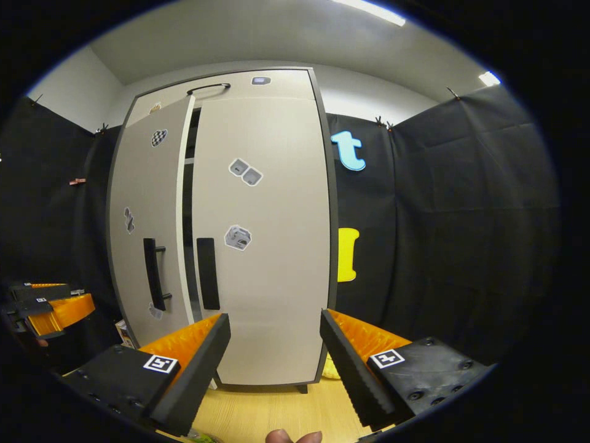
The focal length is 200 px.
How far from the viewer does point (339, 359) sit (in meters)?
0.09

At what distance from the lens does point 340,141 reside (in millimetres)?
1127

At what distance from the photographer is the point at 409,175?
41.30 inches

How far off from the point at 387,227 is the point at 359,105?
1.28m

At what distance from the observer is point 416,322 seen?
0.82m

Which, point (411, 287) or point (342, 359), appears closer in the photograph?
point (342, 359)

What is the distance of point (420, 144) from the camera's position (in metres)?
0.93

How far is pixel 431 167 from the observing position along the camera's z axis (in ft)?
2.82

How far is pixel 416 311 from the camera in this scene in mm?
855

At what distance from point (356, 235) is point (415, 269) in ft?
1.40

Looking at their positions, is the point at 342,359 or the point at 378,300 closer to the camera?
the point at 342,359

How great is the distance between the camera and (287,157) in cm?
36.3

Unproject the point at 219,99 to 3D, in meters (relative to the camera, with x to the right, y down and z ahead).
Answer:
(-0.173, -0.346, 0.372)

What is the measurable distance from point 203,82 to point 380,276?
1.35m

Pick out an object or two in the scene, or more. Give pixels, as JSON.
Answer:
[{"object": "pale wooden tabletop", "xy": [267, 412]}]

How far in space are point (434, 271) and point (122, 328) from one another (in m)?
1.30

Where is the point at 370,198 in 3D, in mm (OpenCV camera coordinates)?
(473, -161, 1151)

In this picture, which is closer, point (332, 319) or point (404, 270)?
point (332, 319)
